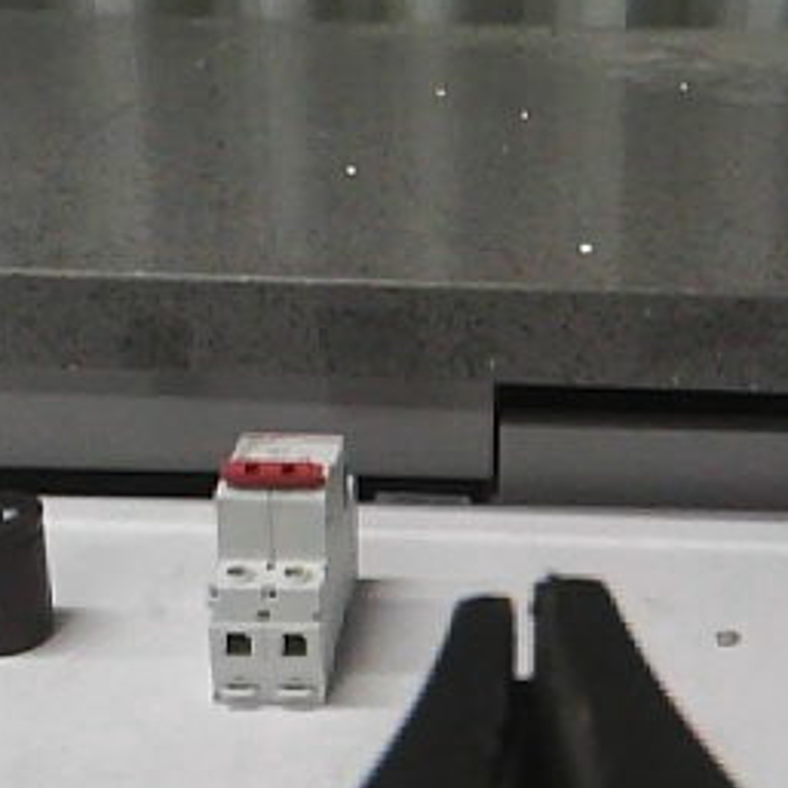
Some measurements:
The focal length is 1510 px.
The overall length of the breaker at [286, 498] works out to 8.5 centimeters.
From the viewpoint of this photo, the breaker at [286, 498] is 46.6 centimeters away.
